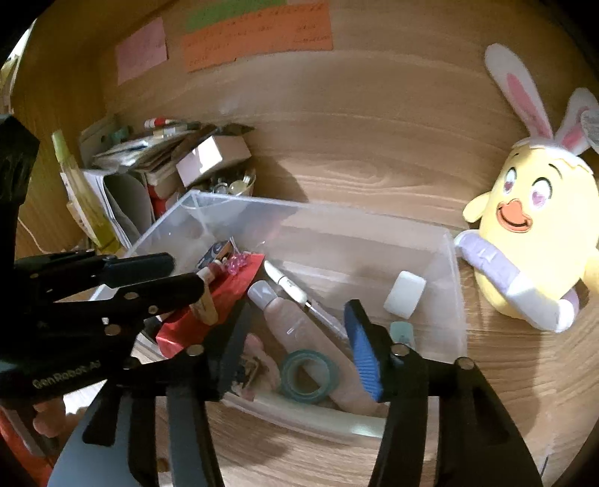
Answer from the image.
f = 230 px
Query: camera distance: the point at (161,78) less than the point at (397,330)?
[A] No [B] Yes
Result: [A] No
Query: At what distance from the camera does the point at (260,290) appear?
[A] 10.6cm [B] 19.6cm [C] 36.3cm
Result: [B] 19.6cm
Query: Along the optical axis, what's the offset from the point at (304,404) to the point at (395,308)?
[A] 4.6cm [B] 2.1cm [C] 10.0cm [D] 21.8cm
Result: [A] 4.6cm
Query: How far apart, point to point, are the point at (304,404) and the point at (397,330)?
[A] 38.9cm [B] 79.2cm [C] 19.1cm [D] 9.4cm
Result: [D] 9.4cm
